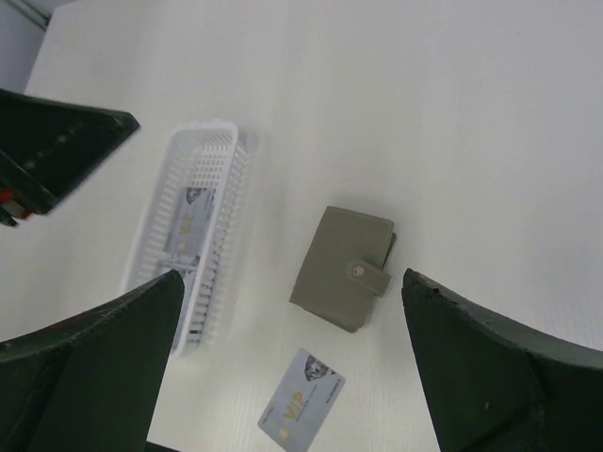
Would rotating the camera to the left push the white tray at pixel (208, 153) further from the centre of view?
a: yes
b: no
Answer:
b
Ranking the objects by how close they appear to the image's bottom edge, closest first, does the card at pixel (292, 419) rank above the wallet?
a: yes
b: no
Answer:
a
